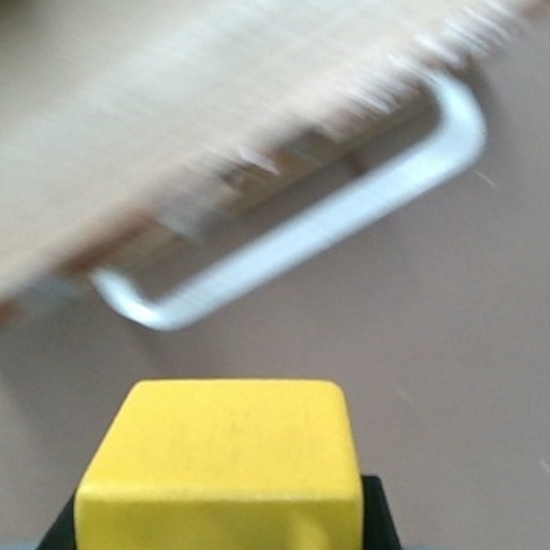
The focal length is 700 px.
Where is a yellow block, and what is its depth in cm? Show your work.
Location: (220, 495)
Opposite edges: (76, 534), (360, 534)
Size in pixels = 360 - 76 = 284 px
True size: about 4.9 cm
Depth = focal length * true size / size in pixels = 700 * 4.9 / 284 = 12.1 cm
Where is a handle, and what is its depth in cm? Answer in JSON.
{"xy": [452, 148], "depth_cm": 27.7}
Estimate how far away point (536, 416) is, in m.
0.441
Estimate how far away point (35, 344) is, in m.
0.445
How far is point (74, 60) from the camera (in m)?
0.312
